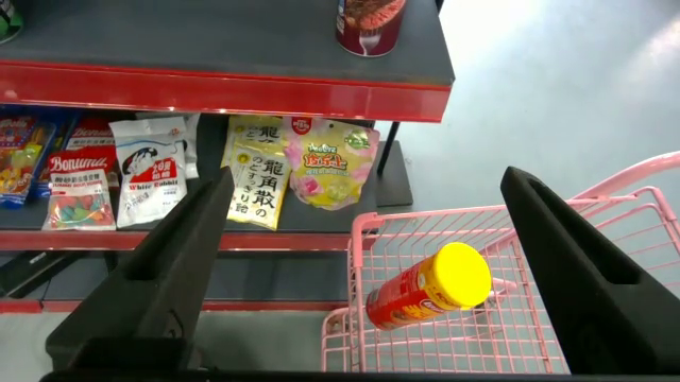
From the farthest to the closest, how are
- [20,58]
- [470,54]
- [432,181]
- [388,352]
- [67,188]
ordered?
1. [470,54]
2. [432,181]
3. [388,352]
4. [67,188]
5. [20,58]

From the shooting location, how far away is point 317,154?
2.052 ft

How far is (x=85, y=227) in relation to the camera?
669 millimetres

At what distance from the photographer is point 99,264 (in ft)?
3.394

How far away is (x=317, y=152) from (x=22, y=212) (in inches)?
22.96

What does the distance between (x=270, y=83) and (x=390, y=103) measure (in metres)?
0.121

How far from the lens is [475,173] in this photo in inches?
59.63

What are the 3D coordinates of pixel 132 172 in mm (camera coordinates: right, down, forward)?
(-408, -46, 688)

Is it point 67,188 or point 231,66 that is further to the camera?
point 67,188

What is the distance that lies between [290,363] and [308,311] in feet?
0.519

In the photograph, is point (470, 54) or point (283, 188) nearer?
point (283, 188)

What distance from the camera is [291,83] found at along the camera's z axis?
1.097 feet

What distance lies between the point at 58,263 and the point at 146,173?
0.577 meters

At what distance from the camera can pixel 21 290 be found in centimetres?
97.1

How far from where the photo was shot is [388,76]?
0.342 metres

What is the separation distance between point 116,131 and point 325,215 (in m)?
0.461

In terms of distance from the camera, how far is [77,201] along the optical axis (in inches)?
26.46

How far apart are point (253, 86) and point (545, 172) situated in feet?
5.186

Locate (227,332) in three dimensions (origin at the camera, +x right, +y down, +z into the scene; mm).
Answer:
(-341, 425, 1079)

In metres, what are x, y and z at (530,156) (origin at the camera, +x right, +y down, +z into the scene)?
(0.881, -0.180, 1.586)

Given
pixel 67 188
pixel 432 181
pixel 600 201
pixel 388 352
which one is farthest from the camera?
pixel 432 181

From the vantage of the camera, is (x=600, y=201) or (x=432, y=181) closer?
(x=600, y=201)

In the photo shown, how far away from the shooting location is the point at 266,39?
35.0 cm
